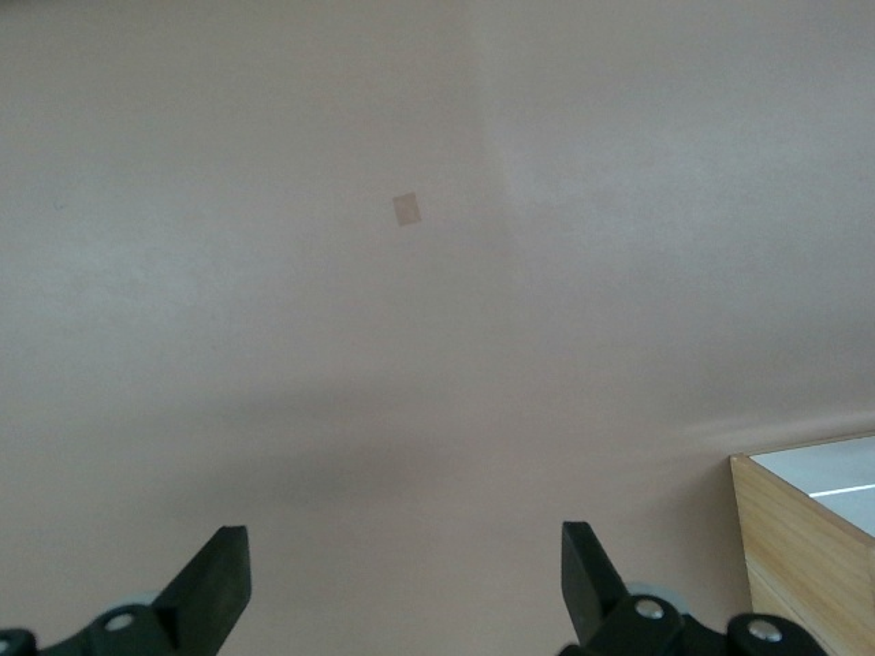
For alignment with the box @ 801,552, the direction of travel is right.
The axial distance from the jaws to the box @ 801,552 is 25 centimetres.
